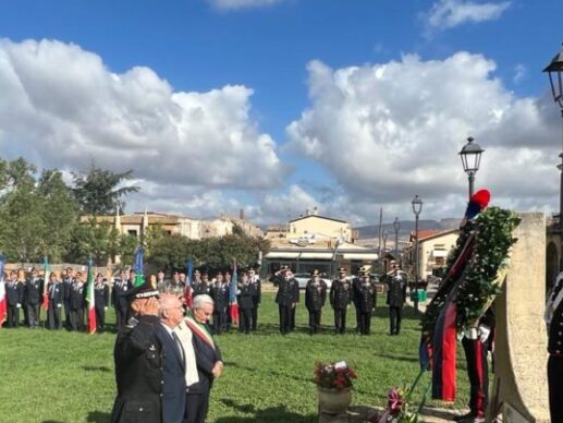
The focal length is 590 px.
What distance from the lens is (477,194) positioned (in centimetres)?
543

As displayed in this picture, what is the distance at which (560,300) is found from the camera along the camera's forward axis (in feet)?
12.3

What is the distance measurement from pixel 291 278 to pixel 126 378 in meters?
13.0

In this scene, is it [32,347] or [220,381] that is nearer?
[220,381]

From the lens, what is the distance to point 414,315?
2181cm

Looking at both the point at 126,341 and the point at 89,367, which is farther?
the point at 89,367

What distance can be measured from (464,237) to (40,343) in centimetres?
1175

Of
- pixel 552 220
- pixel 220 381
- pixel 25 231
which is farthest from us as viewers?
pixel 25 231

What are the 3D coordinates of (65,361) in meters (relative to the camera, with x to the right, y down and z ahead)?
(-4.24, 2.95, 11.47)

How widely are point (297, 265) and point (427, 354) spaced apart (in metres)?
51.3

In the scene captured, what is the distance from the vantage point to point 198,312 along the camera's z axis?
6415mm

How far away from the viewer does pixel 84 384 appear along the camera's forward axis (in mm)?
9302

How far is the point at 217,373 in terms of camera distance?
5.82 m

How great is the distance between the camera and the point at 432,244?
2465 inches

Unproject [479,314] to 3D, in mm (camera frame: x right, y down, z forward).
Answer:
(1519, 791, 4508)

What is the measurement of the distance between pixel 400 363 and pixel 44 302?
1169cm

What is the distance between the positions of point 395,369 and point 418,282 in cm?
1729

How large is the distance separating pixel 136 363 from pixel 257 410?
412cm

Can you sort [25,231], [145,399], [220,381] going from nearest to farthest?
[145,399] → [220,381] → [25,231]

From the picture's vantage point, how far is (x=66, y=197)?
4728cm

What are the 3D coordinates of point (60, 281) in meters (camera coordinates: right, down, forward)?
(-6.66, 2.12, 17.70)

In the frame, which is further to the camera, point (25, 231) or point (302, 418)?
point (25, 231)

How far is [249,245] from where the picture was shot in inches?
2108
